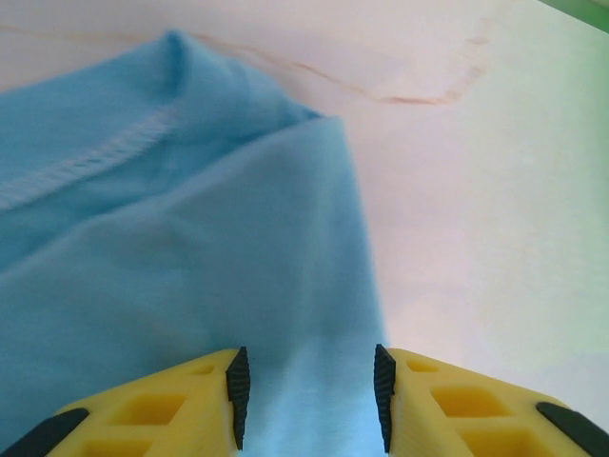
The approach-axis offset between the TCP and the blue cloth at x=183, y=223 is 0.018 metres.
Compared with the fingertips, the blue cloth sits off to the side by 0.033 metres left.
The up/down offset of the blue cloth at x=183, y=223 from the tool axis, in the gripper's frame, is 0.031 metres up.
